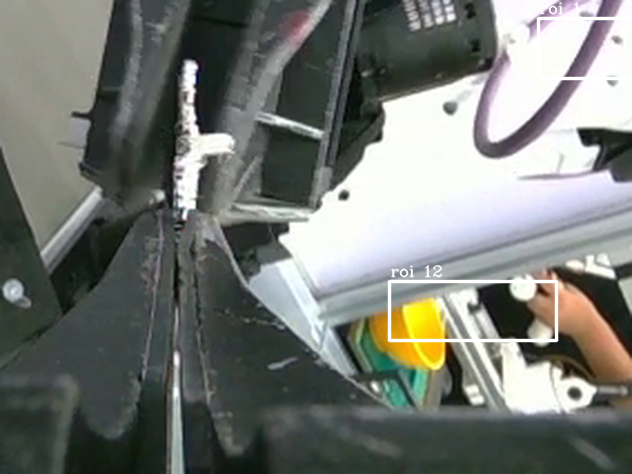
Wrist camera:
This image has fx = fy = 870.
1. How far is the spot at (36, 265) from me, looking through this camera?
520 millimeters
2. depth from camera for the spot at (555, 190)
886 millimeters
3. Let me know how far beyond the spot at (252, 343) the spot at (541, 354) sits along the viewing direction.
1509 millimeters
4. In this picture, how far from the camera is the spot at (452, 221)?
918 millimeters
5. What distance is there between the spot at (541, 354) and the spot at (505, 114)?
1225 millimeters
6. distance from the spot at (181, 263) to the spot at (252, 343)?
30 millimeters
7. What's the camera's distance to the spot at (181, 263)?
117 millimeters
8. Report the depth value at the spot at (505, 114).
436 millimeters
